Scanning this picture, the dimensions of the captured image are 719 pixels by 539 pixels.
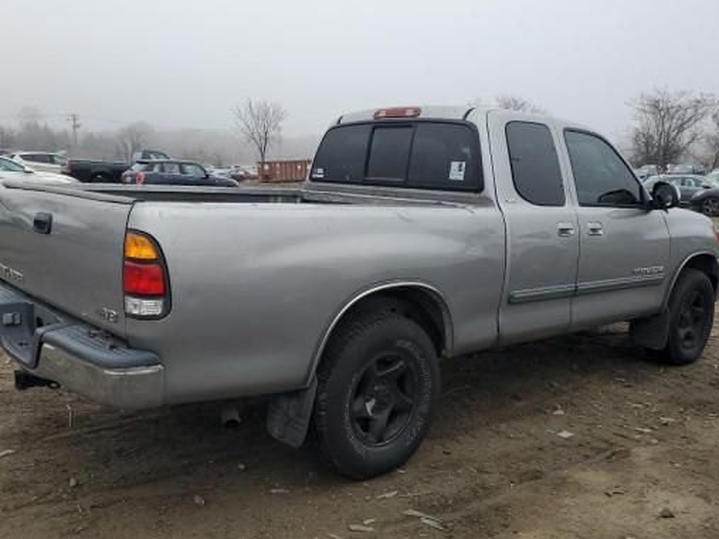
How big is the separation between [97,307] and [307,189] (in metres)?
2.51

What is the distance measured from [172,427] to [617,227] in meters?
3.18

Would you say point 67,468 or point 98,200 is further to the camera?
point 67,468

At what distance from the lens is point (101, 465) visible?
365 centimetres

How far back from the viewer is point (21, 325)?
11.4ft

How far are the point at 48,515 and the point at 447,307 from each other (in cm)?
214

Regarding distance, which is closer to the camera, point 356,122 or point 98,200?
point 98,200

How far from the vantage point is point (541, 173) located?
4.40 metres

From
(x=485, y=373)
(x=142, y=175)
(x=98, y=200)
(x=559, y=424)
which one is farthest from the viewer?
(x=142, y=175)

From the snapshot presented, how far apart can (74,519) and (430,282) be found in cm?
199

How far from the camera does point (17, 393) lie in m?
4.57

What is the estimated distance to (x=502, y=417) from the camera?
4.51m

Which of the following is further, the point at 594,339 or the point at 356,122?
the point at 594,339

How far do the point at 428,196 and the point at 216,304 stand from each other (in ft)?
6.28

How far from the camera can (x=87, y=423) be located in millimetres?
4152

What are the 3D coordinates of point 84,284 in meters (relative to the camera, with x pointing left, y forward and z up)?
(1.17, 2.99, -0.06)

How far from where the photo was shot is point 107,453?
12.4 feet

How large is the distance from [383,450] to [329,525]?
0.53 meters

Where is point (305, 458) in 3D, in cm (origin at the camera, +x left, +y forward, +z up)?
(29, 380, -103)

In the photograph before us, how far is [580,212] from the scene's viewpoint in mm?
4518

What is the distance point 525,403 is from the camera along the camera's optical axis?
4.79 m

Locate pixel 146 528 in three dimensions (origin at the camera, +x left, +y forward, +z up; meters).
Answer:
(0.93, 3.07, -1.13)

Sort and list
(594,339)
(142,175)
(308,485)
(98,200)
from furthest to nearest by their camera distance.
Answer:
(142,175), (594,339), (308,485), (98,200)
